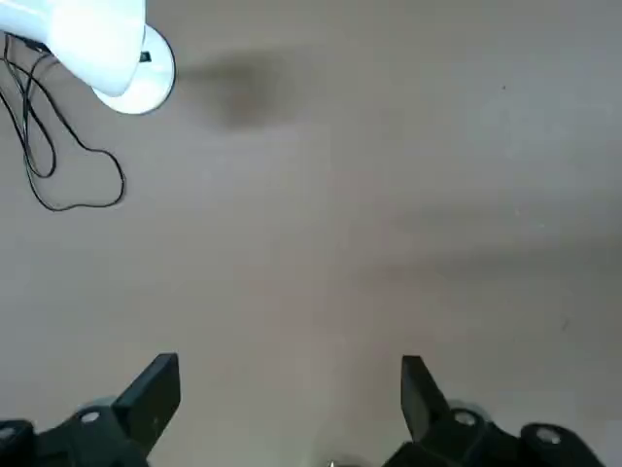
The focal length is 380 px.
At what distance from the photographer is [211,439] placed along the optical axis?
70.3 centimetres

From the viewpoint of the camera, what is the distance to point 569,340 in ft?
2.048

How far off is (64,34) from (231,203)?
1.119 feet

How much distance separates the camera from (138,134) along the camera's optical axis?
61.3 cm

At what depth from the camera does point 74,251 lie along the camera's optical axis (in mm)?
656

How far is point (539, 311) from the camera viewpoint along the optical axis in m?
0.619

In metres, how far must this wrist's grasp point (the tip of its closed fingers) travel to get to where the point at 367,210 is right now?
0.474

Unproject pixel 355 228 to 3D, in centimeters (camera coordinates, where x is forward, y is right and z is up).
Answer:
(61.6, 6.9, 1.7)

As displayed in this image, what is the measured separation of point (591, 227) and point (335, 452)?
582 millimetres

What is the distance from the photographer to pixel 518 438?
0.097 meters

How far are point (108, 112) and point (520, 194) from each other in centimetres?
67.4

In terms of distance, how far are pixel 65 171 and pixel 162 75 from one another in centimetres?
23.8

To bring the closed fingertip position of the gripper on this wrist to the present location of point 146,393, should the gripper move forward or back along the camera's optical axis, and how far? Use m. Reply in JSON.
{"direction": "back", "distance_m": 0.043}

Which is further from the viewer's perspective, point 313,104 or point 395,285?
point 395,285

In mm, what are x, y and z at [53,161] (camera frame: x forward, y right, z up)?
(630, -436, 129)

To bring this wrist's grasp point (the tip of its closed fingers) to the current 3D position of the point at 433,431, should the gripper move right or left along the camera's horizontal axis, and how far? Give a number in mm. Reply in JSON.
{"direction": "right", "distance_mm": 39}

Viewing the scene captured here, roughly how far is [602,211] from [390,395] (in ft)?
1.495

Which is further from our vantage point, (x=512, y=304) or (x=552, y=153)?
(x=512, y=304)

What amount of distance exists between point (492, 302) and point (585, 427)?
285 millimetres

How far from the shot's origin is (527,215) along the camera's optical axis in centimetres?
59.4

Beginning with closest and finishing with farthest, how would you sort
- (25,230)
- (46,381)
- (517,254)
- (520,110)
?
(520,110) < (517,254) < (25,230) < (46,381)

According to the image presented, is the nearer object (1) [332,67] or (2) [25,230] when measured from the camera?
(1) [332,67]

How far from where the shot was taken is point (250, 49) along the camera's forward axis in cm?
57.8

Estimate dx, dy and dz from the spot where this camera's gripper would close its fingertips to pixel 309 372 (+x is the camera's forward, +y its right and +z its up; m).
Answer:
(0.509, 0.003, -0.185)

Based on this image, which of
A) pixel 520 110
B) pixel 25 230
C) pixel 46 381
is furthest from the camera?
pixel 46 381

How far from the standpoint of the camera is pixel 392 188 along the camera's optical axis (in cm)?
60.1

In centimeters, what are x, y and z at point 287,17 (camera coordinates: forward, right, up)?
(56.7, -3.9, 33.6)
